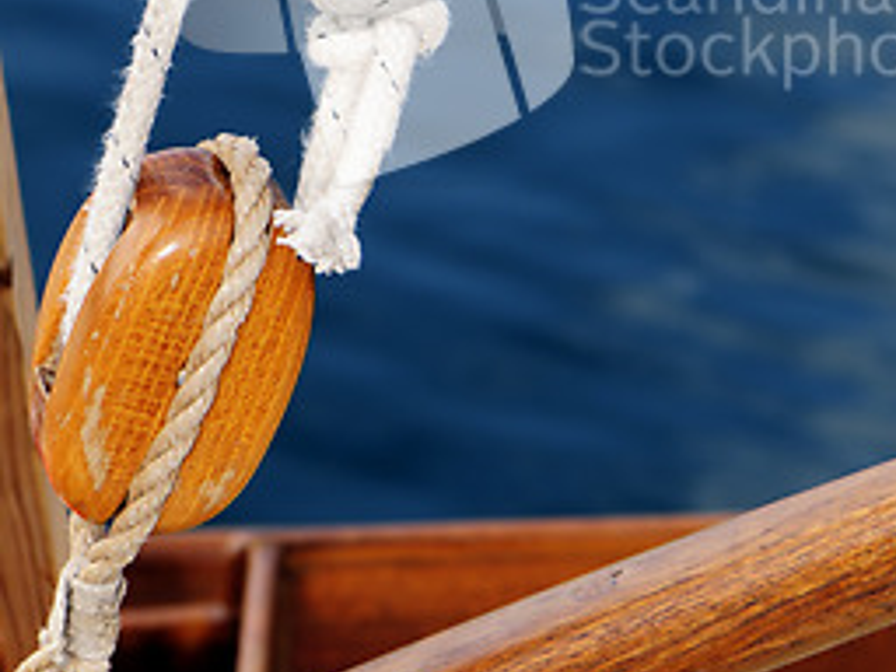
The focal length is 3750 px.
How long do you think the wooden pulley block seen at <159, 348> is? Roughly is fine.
That's around 11 cm.
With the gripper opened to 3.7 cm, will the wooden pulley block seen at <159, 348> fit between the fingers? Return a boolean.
False
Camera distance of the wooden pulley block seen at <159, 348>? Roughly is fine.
That's 108 cm.
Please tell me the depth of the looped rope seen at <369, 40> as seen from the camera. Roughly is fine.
Roughly 106 cm.
